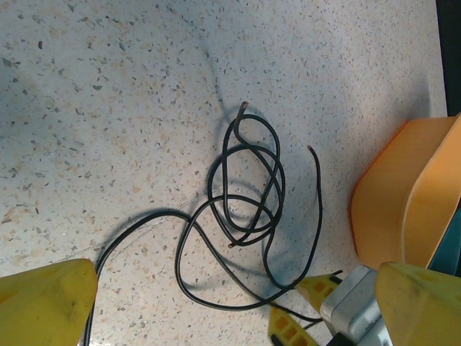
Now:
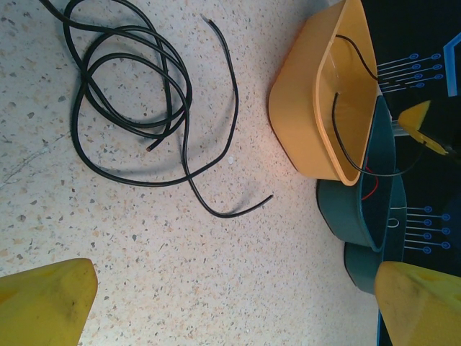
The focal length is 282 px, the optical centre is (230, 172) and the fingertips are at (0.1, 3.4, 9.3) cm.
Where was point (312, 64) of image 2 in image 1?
[409, 174]
